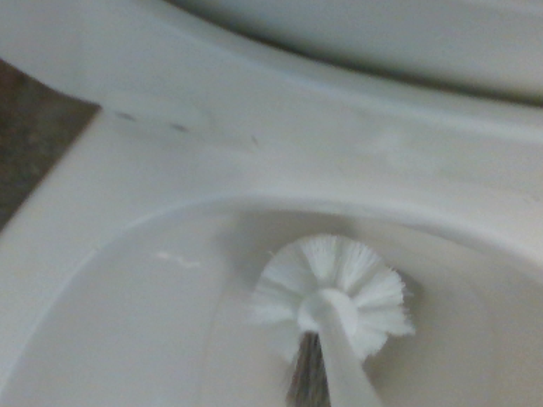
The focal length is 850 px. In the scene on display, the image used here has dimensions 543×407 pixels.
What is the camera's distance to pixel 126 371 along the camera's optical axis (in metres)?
0.451

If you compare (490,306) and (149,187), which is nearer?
(149,187)

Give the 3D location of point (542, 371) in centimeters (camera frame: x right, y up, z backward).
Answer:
(13.6, -8.5, -44.5)

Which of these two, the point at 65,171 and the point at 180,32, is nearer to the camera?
the point at 180,32

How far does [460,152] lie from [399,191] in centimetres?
7.4

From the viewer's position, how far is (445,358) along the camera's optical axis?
53.2cm

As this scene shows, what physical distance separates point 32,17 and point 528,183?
16.1 cm

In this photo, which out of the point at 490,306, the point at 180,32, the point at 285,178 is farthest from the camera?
the point at 490,306

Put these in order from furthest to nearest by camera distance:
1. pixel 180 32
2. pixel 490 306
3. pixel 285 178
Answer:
pixel 490 306 > pixel 285 178 > pixel 180 32

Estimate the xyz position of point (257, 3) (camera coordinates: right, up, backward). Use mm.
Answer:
(-4, 50, -213)

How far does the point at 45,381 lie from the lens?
0.376m

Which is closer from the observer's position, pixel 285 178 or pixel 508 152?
pixel 508 152

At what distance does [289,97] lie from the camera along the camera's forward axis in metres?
0.248

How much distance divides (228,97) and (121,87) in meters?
0.039

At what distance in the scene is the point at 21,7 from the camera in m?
0.233

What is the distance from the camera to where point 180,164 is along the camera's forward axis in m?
0.338

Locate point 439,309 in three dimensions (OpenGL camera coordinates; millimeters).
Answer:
(106, -67, -549)

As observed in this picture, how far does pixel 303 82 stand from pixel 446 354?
1.104 ft

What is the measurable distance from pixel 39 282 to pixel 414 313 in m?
0.289

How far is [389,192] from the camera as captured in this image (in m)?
0.335

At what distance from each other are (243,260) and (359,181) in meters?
0.165

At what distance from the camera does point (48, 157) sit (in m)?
0.748

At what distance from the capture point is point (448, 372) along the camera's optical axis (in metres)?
0.527
